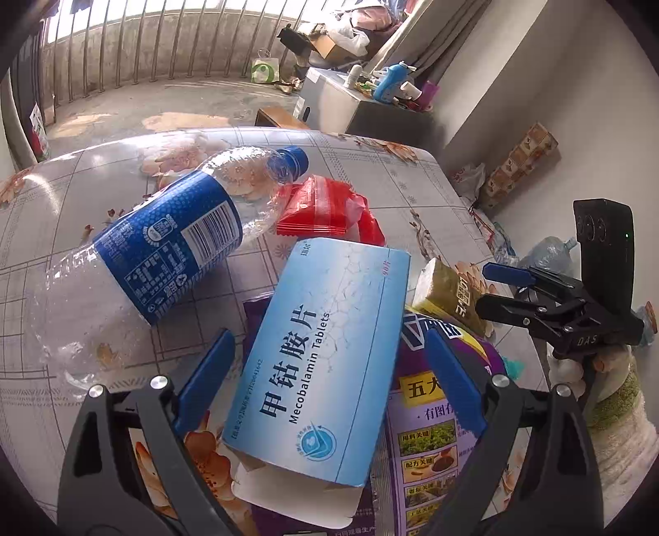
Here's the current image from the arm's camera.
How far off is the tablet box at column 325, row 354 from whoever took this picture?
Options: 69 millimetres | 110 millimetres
110 millimetres
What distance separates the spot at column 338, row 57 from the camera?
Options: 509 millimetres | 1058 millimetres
1058 millimetres
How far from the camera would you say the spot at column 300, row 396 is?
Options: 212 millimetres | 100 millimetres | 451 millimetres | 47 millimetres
100 millimetres
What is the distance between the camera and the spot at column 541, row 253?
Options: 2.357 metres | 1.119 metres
1.119 metres
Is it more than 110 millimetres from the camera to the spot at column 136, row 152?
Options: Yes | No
Yes
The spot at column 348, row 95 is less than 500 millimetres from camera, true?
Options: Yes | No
No
